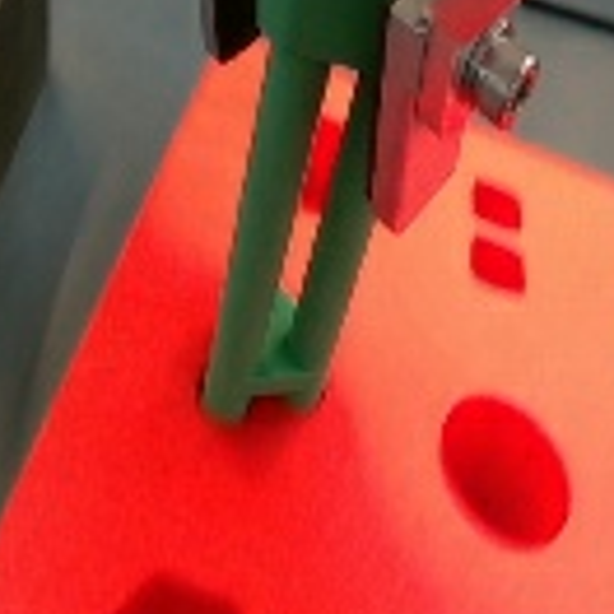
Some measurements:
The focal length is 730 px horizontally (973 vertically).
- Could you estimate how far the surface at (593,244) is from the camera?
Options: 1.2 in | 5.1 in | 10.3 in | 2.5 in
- 10.3 in
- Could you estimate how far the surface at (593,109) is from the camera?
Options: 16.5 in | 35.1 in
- 16.5 in
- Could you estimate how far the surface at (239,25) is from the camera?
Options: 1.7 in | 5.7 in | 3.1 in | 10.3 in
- 5.7 in
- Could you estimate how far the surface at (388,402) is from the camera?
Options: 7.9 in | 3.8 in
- 7.9 in
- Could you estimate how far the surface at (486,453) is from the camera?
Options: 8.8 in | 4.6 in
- 8.8 in
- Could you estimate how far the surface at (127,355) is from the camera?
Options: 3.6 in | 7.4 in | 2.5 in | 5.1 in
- 7.4 in
